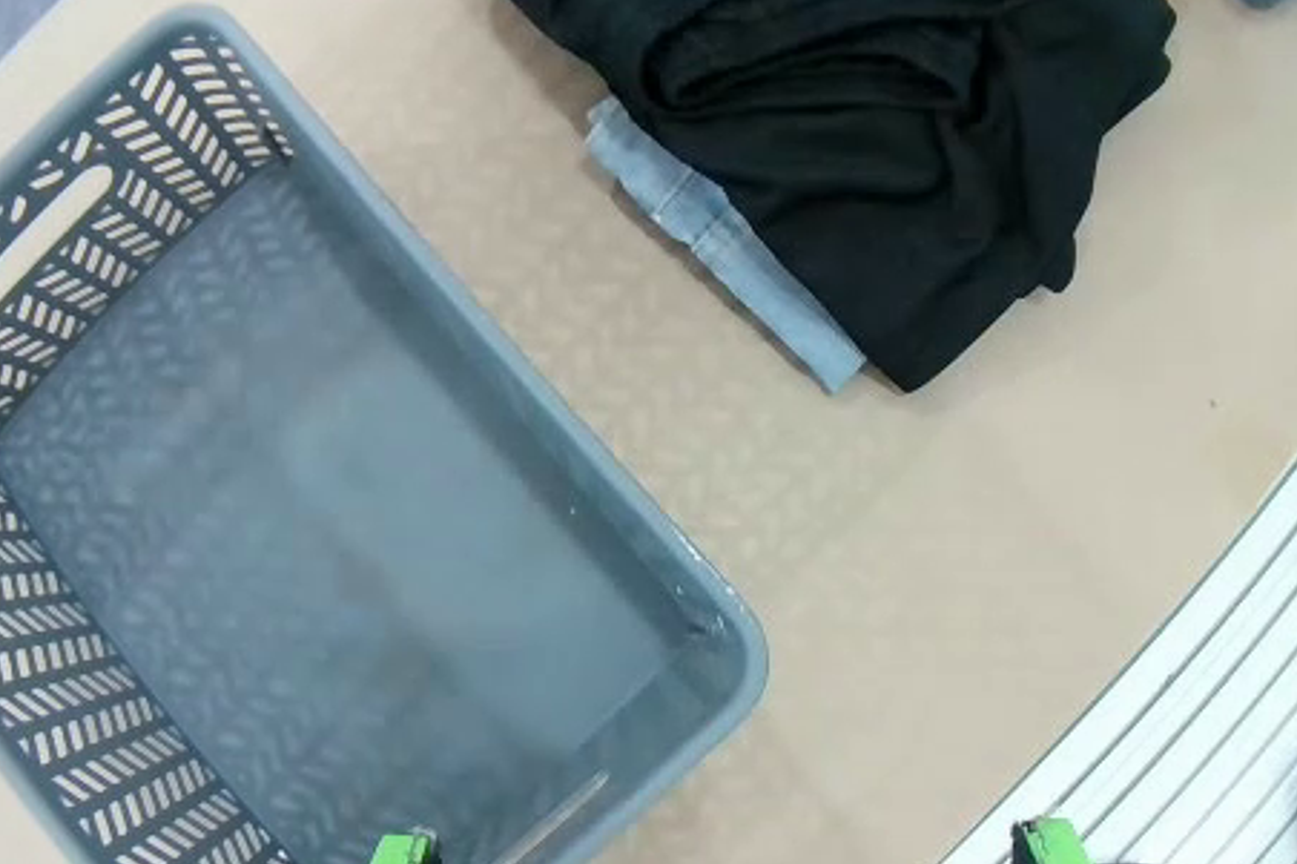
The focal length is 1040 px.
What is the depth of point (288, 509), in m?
0.411
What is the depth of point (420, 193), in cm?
42.3
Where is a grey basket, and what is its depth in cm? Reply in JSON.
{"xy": [262, 555], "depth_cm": 41.0}
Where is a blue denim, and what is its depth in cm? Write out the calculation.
Pixel: (678, 196)
Edge pixels: (592, 110), (854, 372)
Apparent size = √((854 - 592)² + (372 - 110)²) = 371 px
Real size ≈ 15.4 cm
Depth = focal length × real size / apparent size = 1040 × 15.4 / 371 = 43.2 cm
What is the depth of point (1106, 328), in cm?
44.6
